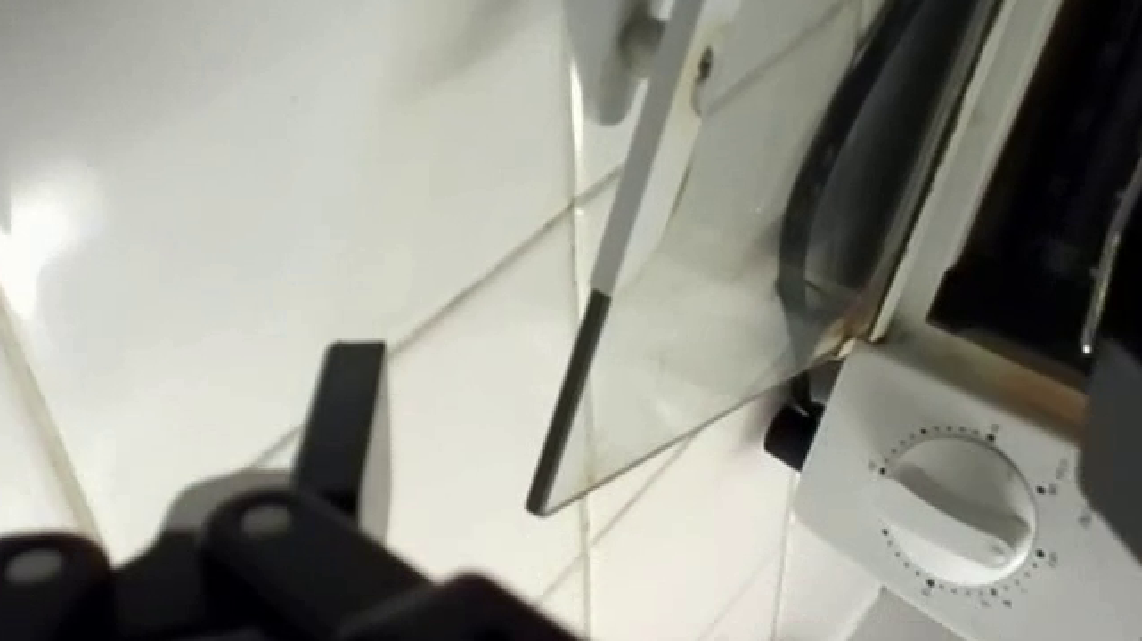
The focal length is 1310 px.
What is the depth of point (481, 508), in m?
0.278
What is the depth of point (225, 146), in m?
0.181
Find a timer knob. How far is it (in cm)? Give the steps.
Pixel: (950, 497)
Edges: (899, 550), (1016, 472)
Span in pixels = √((1016 − 899)² + (550 − 472)²) = 141 px
True span ≈ 3.8 cm
Distance from the camera = focal length × true span ÷ span in pixels = 1310 × 3.8 ÷ 141 = 35.3 cm
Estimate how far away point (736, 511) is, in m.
0.410
